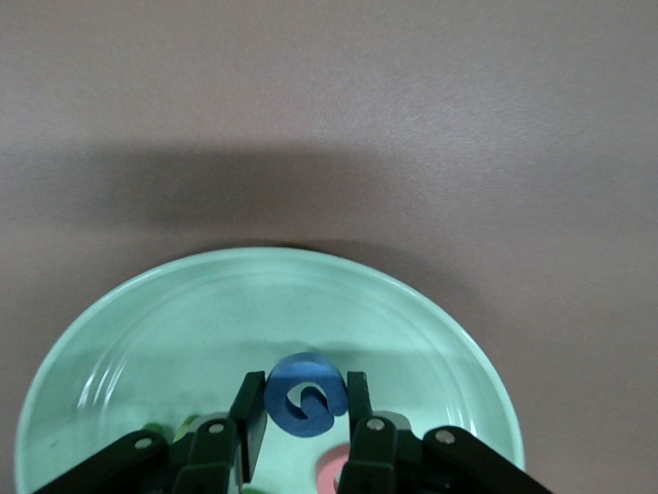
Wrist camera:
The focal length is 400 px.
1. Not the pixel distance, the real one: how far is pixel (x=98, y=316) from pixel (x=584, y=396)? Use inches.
Around 8 in, point to point.
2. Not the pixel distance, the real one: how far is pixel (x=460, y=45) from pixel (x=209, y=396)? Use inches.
Around 7 in, point to point.
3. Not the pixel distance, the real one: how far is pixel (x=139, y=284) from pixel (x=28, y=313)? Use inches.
Around 3 in, point to point.
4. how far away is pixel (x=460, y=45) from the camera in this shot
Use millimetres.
147 mm.
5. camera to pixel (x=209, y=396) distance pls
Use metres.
That's 0.17 m.
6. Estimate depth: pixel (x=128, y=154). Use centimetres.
It's about 15 cm away.
